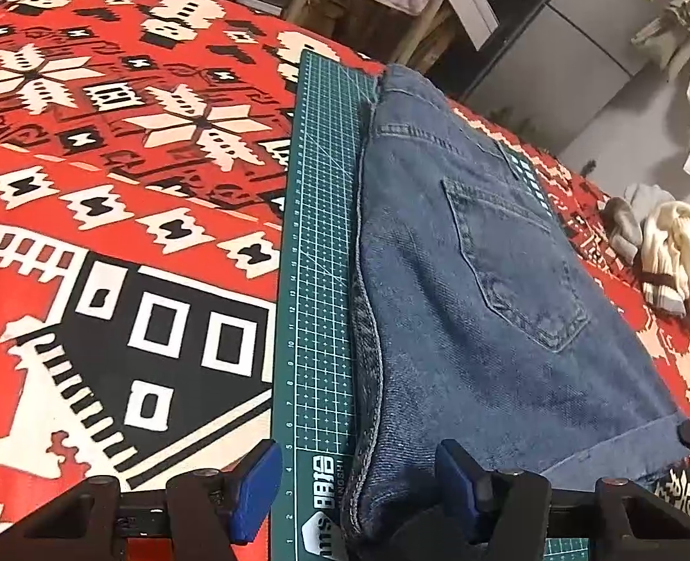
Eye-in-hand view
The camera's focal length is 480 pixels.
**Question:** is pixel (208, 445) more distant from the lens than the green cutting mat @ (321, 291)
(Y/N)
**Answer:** N

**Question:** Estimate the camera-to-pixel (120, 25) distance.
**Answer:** 33.5 centimetres

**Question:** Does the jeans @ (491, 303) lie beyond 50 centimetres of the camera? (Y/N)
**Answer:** N

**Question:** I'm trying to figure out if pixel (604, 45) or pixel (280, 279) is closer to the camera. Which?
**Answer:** Pixel (280, 279)

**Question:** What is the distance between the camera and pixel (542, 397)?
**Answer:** 25.0 centimetres

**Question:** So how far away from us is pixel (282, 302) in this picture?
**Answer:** 23.9 centimetres

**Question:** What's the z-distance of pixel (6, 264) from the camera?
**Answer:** 17.8 centimetres

